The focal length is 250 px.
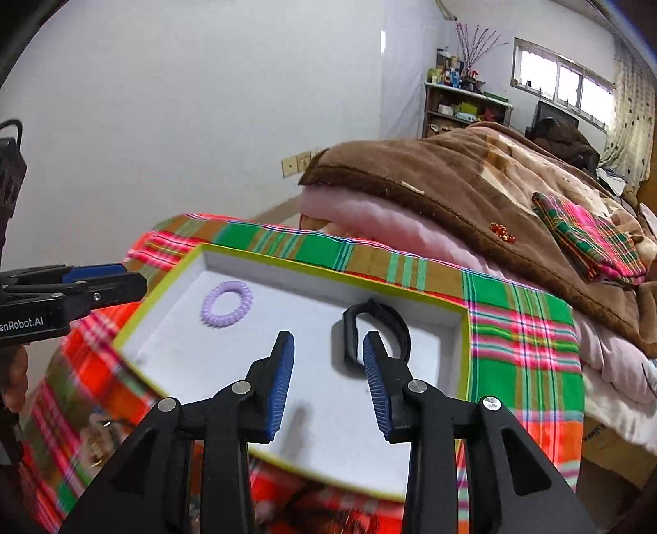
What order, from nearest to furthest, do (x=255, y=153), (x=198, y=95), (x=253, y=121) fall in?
1. (x=198, y=95)
2. (x=253, y=121)
3. (x=255, y=153)

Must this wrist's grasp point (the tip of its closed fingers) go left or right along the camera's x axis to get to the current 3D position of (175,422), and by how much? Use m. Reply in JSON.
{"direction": "left", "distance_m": 0.046}

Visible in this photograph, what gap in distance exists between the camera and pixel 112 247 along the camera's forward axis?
2.152ft

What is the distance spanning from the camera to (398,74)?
4.135 feet

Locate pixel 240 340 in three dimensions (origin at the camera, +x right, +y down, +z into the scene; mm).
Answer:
(-75, 56, 208)

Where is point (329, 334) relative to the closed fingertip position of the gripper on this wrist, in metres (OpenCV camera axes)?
(0.002, 0.012, 0.081)

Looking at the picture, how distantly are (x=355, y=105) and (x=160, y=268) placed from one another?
136.8 cm

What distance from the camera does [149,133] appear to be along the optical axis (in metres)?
0.576

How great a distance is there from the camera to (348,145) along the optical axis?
454 millimetres

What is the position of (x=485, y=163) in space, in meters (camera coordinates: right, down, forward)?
(0.402, -0.284, 0.499)

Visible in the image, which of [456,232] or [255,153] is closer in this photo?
[456,232]

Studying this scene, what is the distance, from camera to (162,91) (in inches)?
20.52

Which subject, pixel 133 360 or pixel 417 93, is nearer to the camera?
pixel 133 360

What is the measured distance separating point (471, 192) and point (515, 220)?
0.363 ft

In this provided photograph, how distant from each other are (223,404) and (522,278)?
0.395 metres

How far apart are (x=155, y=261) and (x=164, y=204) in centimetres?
64.0

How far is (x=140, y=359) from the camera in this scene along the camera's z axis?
7.38 inches

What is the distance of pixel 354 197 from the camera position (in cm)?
39.5

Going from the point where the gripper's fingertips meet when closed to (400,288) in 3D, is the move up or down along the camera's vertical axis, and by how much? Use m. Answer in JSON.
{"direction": "up", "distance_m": 0.026}

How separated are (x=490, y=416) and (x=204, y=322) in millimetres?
235

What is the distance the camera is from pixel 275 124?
0.925 meters

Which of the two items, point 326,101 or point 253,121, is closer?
point 253,121

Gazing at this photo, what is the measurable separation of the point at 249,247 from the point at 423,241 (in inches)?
9.53

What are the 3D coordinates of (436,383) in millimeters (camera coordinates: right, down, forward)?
(86, 83, 172)

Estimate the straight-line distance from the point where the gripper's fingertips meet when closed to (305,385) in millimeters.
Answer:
70

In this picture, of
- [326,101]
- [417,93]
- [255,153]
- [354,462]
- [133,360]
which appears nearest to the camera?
[354,462]

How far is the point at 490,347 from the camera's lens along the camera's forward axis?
18.8 centimetres
